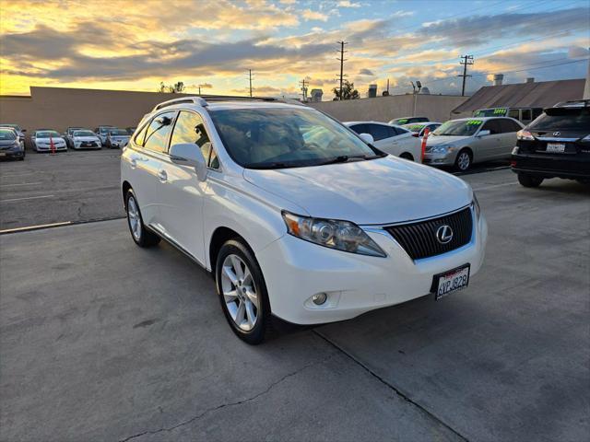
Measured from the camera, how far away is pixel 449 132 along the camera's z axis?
501 inches

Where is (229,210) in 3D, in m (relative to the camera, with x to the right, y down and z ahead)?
(-0.46, -0.07, 2.92)

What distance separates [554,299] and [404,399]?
6.77ft

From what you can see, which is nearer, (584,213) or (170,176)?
(170,176)

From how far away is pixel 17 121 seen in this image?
35875 mm

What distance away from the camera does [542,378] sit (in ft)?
8.51

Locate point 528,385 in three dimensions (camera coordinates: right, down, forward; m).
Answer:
(1.43, 1.00, 2.53)

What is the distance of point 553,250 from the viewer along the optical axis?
16.0 feet

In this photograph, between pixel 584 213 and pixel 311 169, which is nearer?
pixel 311 169

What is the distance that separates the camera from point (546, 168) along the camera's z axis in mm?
7699

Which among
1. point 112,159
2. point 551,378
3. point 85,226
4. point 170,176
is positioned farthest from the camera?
point 112,159

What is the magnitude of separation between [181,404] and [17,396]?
1.03 m

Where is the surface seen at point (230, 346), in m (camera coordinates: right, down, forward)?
(-0.47, 0.92, 3.01)

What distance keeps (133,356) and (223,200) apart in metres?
1.27

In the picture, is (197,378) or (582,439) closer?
(582,439)

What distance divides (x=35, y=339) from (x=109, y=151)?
2744 cm

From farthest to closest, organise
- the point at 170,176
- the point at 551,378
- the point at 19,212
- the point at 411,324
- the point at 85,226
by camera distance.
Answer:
the point at 19,212, the point at 85,226, the point at 170,176, the point at 411,324, the point at 551,378

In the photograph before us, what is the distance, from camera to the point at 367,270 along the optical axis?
2412 millimetres

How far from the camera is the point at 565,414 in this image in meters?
2.28

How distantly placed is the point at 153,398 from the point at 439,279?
6.25 ft

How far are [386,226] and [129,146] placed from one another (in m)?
4.10

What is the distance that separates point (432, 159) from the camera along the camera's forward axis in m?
11.8

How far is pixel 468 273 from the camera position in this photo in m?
2.86
